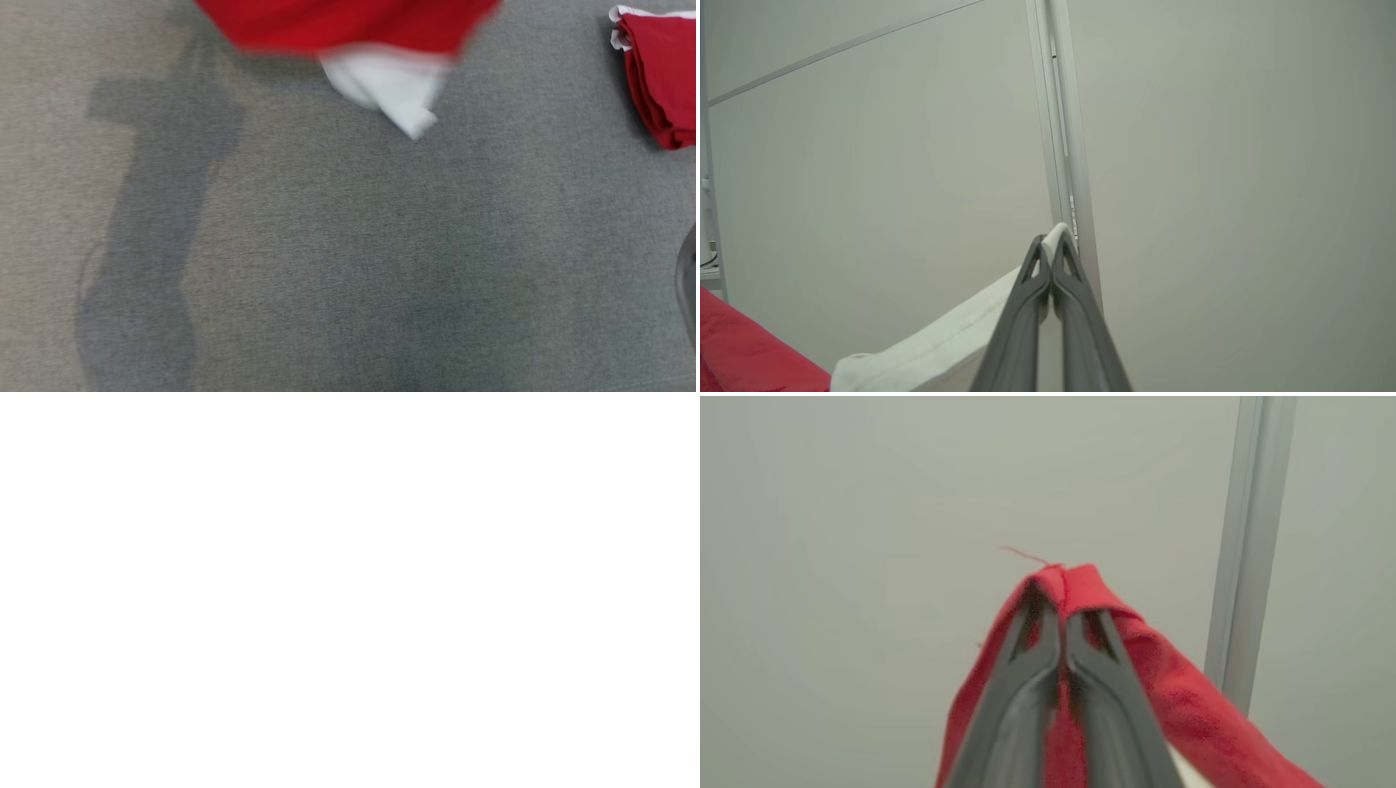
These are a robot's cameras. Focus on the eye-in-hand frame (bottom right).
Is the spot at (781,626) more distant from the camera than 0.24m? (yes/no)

yes

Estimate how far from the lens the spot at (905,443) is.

40.8cm

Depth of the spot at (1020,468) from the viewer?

44.3cm

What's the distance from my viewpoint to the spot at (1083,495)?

46.6cm

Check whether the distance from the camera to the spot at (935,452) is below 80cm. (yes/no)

yes

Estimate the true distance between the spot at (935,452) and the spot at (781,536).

14.7cm

